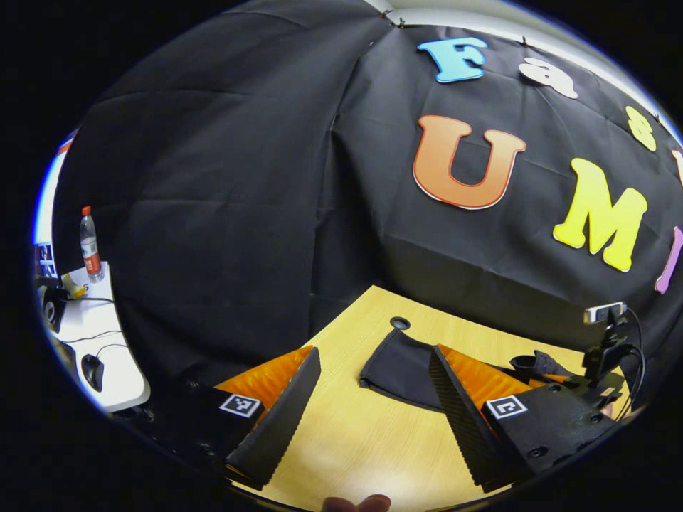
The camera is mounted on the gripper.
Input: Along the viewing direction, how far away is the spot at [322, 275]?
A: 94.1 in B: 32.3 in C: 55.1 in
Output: B
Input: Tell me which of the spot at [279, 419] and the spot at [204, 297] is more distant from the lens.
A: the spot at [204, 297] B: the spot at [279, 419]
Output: A
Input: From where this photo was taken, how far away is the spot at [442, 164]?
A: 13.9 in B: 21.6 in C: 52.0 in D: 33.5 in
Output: B
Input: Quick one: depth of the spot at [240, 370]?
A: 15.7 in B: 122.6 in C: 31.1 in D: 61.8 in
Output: C
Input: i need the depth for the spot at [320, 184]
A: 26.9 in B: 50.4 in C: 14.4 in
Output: A
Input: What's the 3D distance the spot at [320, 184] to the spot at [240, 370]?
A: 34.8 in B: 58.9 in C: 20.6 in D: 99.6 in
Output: A
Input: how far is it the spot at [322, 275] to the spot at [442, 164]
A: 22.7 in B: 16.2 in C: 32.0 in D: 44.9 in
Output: A
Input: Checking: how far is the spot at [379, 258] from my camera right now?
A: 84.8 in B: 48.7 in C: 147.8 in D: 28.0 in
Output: D
